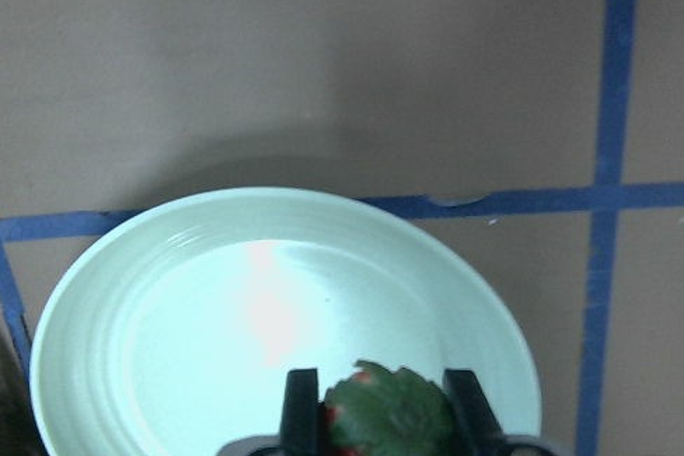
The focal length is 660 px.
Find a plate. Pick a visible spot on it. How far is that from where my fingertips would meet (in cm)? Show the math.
Where the fingertips would meet: pixel (383, 407), depth: about 15.9 cm
Plate: pixel (174, 330), depth: about 26.1 cm
Ahead = object depth - fingertip depth = 26.1 - 15.9 = 10.2 cm
Right of the fingertips: about -7.6 cm
Down from the fingertips: about -0.6 cm
Straight-line distance = sqrt(ahead^2 + right^2 + down^2) = sqrt(10.2^2 + (-7.6)^2 + (-0.6)^2) = 12.7 cm
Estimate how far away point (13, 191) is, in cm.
24.7
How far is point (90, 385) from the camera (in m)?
0.267
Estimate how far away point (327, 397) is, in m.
0.148
